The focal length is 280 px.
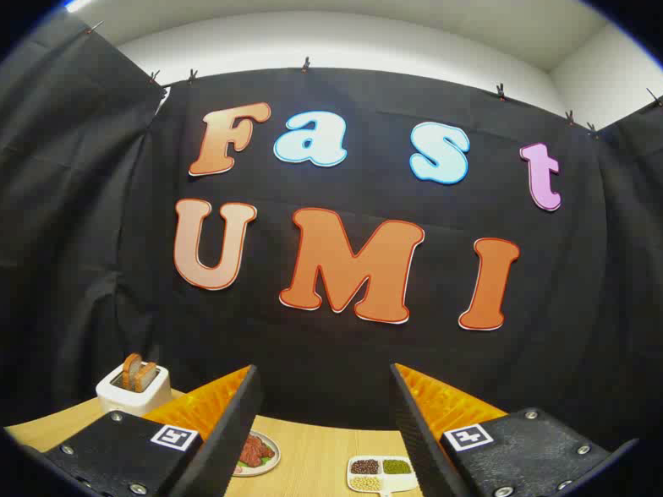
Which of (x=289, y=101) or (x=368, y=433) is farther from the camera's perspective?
(x=289, y=101)

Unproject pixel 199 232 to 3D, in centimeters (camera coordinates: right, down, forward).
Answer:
(-40.2, -5.6, 77.6)

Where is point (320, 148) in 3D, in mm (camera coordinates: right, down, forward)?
(-32, -331, 751)

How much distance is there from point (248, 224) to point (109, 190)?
0.56 meters

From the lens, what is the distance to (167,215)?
0.79 m

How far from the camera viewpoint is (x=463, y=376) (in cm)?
67.5

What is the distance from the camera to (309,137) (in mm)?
756

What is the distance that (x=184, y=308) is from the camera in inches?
30.53

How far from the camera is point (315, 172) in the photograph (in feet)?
2.44

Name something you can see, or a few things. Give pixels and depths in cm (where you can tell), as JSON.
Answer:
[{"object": "divided tray", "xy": [382, 473]}, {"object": "meat dish", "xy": [256, 453], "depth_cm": 41.0}, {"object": "wooden bench", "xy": [313, 488]}, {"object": "toaster", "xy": [134, 387], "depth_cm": 38.0}]

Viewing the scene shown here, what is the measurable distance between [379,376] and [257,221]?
2.008ft

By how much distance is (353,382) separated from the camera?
2.327ft

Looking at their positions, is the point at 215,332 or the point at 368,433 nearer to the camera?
the point at 368,433

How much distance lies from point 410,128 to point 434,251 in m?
0.41

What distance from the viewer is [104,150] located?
0.65 m

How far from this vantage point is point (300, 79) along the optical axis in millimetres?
767

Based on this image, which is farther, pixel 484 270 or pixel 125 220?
pixel 125 220

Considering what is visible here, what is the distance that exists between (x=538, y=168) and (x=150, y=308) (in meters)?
1.41
